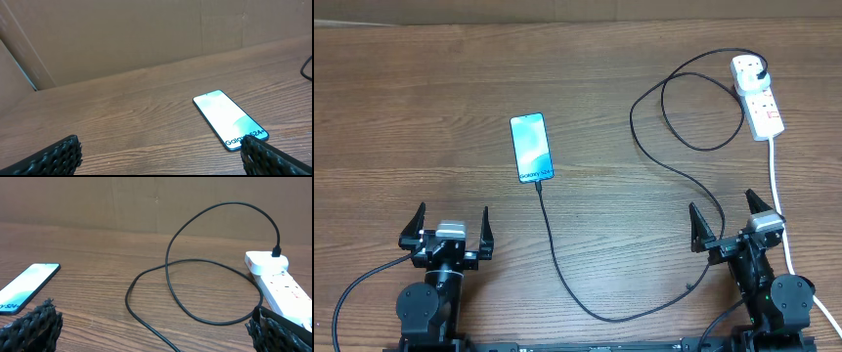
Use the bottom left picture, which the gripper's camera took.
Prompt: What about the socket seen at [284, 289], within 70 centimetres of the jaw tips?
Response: yep

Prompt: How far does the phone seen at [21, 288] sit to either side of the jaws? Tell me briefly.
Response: It's 28.4 centimetres to the left.

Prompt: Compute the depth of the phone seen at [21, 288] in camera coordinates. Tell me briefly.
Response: The camera is 39.4 centimetres from the phone seen at [21, 288].

